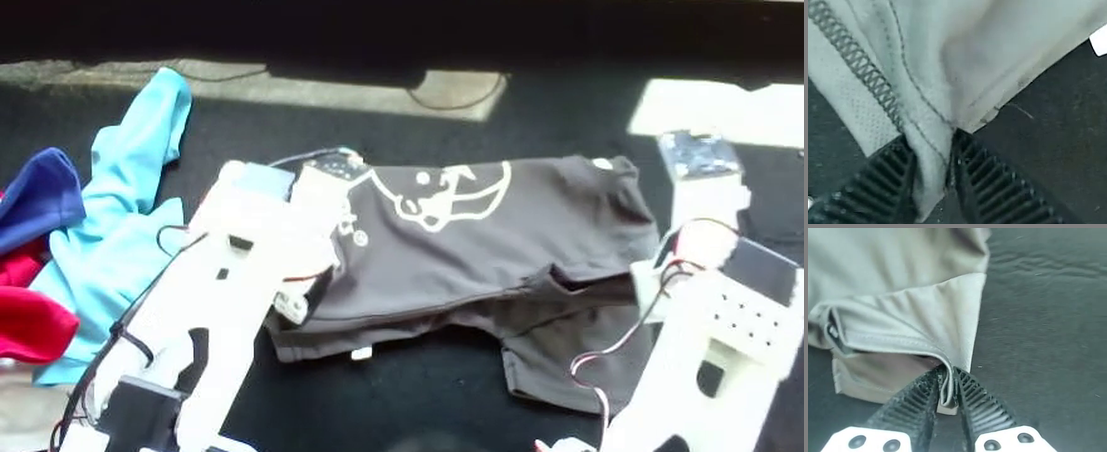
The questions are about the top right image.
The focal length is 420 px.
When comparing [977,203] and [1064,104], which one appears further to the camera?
[1064,104]

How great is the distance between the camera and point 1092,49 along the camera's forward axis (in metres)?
0.150

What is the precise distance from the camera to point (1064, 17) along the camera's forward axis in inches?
5.69

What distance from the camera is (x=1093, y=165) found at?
195mm

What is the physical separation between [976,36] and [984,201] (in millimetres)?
60

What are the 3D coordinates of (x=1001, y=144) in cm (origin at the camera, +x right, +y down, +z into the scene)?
(1.9, 1.4, 18.3)

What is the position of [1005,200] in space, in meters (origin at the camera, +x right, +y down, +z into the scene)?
(0.013, 0.023, 0.111)

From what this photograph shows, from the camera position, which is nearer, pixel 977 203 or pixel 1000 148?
pixel 977 203

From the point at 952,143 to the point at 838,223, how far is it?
49 mm

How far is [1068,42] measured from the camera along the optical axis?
0.154 meters

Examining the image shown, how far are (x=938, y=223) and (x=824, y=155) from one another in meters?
0.070

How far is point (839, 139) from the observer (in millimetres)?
178

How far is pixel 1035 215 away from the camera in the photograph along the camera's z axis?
10.5 cm

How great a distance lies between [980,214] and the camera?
10.8 cm

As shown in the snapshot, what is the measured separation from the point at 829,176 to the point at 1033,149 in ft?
0.299

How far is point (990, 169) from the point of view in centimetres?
12.6

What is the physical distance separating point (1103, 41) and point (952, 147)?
0.217 feet

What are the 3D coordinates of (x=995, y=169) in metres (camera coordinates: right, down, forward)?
(0.011, 0.017, 0.123)

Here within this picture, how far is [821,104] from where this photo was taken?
16.5 centimetres

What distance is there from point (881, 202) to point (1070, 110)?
0.298ft
